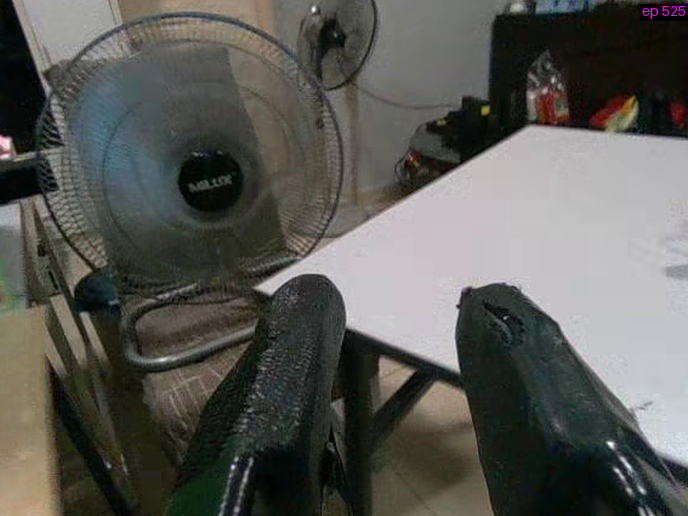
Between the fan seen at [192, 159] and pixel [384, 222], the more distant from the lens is the fan seen at [192, 159].
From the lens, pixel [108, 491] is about 79.7 centimetres away.
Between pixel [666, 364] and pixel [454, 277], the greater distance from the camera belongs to pixel [454, 277].
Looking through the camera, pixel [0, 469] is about 30.7 centimetres away.
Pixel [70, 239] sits 74.0 centimetres from the camera.
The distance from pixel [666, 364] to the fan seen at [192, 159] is 64.0 centimetres.
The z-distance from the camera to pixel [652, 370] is 32.2 centimetres.
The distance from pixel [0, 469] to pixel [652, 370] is 41.7 centimetres.
